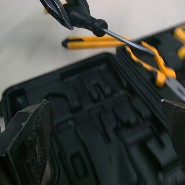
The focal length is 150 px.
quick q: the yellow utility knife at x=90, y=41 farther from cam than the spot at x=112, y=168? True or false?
true

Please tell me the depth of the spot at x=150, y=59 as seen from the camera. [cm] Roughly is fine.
25 centimetres

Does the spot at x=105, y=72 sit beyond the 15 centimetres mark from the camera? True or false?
true

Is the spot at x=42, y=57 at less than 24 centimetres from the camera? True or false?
false

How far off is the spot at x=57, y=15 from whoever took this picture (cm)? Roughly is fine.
21 centimetres

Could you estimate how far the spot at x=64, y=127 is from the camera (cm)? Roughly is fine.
21 centimetres

